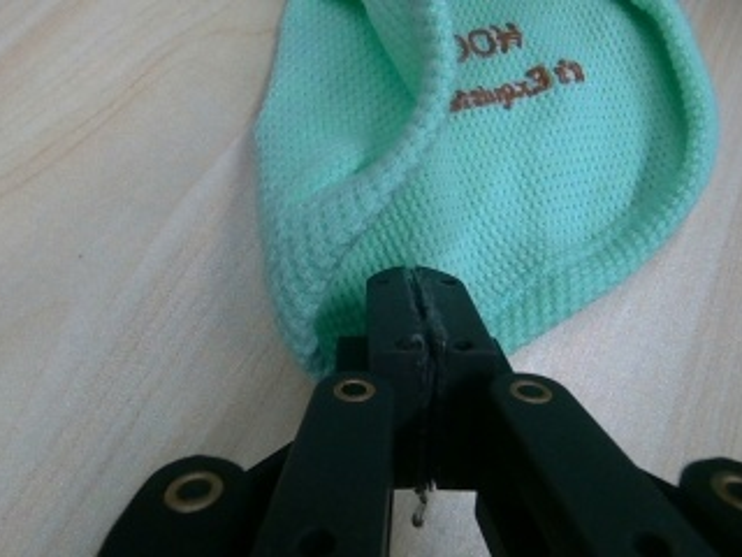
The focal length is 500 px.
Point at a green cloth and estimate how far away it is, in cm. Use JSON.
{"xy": [488, 133], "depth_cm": 11.5}
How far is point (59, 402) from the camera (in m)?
0.100
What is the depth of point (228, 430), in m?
0.103
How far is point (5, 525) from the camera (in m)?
0.093
